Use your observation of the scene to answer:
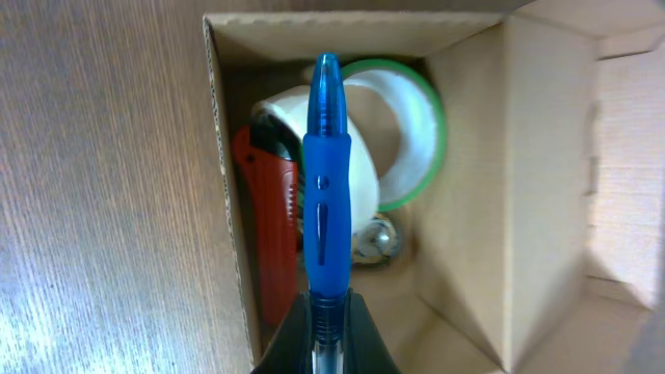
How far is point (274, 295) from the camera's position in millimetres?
215

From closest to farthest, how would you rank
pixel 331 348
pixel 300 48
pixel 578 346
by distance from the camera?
pixel 331 348
pixel 300 48
pixel 578 346

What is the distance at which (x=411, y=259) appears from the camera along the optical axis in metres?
0.273

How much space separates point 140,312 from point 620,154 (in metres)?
0.346

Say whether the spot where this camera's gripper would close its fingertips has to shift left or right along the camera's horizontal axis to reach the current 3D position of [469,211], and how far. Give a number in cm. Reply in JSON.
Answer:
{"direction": "right", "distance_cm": 8.1}

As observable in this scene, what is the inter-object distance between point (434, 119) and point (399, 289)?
142mm

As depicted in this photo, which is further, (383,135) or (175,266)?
(383,135)

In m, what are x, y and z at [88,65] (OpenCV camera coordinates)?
(-0.145, -0.072, 0.201)

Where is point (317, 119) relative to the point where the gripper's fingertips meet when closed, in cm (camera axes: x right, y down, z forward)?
(-0.3, -5.1, -1.1)

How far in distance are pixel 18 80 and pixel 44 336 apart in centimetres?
15.9

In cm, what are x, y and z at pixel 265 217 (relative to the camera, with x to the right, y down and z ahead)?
(-3.9, 1.9, 20.4)

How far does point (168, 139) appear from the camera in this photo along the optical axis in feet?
0.714

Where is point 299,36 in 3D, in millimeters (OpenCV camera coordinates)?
(-14, -70, 158)

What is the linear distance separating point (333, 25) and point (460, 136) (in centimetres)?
9.7

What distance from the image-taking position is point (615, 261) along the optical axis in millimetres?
243

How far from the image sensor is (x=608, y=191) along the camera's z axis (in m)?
0.238

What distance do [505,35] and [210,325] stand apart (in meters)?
0.255

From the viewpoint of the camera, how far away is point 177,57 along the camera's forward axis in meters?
0.213

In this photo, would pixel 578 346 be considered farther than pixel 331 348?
Yes

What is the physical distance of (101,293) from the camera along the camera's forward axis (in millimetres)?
219

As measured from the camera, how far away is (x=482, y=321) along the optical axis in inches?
7.74

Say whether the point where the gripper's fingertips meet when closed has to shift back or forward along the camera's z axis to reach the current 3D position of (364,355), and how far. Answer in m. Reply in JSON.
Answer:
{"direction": "back", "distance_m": 0.034}

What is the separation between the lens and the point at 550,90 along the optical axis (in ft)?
0.623

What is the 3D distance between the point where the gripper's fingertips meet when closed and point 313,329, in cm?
0.9

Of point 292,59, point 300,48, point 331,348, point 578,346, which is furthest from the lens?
point 578,346

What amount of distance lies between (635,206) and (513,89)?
14.5cm

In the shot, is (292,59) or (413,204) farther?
(413,204)
